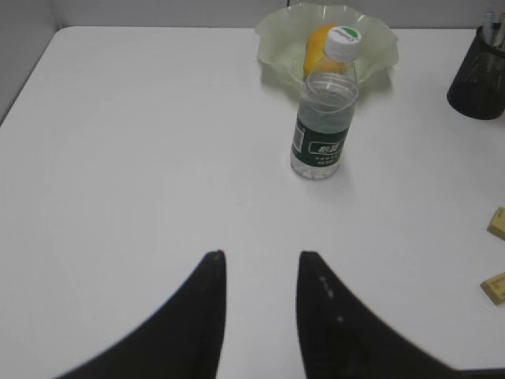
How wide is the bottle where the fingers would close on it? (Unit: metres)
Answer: 0.05 m
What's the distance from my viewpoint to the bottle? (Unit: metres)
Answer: 0.37 m
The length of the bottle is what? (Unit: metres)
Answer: 0.17 m
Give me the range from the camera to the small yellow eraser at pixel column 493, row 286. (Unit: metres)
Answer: 0.36 m
